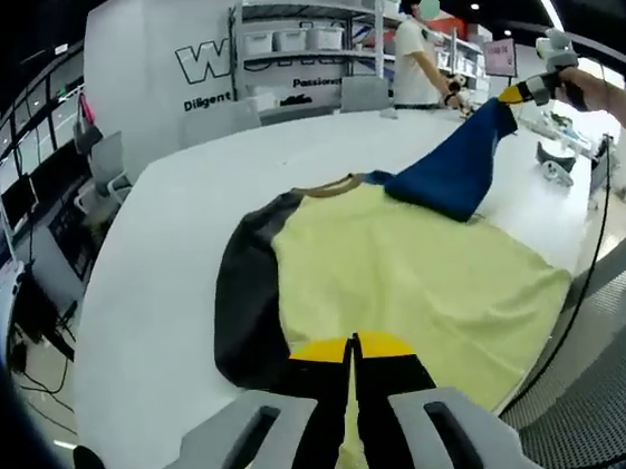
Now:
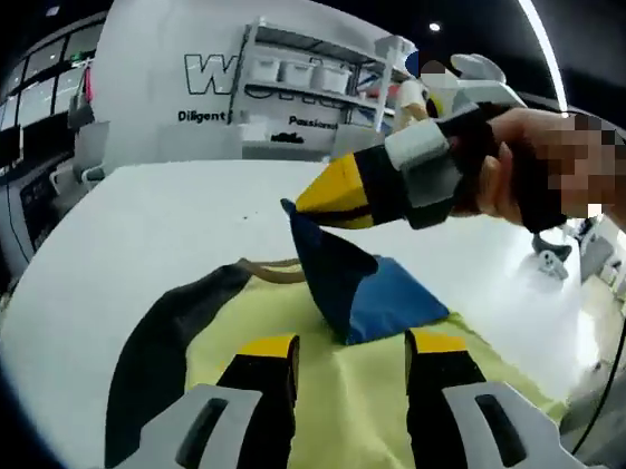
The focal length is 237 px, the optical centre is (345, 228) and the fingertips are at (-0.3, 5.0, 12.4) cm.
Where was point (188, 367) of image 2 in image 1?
[276, 251]
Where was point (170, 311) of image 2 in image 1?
[251, 227]
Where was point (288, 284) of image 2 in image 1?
[334, 196]
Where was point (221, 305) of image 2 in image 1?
[286, 218]
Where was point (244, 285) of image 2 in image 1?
[300, 203]
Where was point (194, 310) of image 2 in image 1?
[266, 224]
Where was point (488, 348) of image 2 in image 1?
[499, 231]
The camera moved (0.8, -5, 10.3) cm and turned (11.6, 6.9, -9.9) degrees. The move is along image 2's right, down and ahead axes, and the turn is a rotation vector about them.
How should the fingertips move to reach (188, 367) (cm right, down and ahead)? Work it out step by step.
Match in image 1: (276, 251)
Lens distortion: too large to triangulate
Depth ≈ 13.0 cm
Right of the camera ≈ -12.3 cm
Down from the camera ≈ 10.8 cm
Offset = (right, down, depth) - fingertips = (-12.3, 10.8, 13.0) - (-0.3, 5.0, 12.4) = (-12.0, 5.8, 0.6) cm
Would closing now pinch that exact spot? no
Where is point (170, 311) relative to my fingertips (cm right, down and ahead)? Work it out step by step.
Match in image 1: (251, 227)
Lens distortion: too large to triangulate
Depth ≈ 16.8 cm
Right of the camera ≈ -16.6 cm
Down from the camera ≈ 7.8 cm
Offset = (right, down, depth) - fingertips = (-16.6, 7.8, 16.8) - (-0.3, 5.0, 12.4) = (-16.3, 2.8, 4.4) cm
Would closing now pinch that exact spot? no
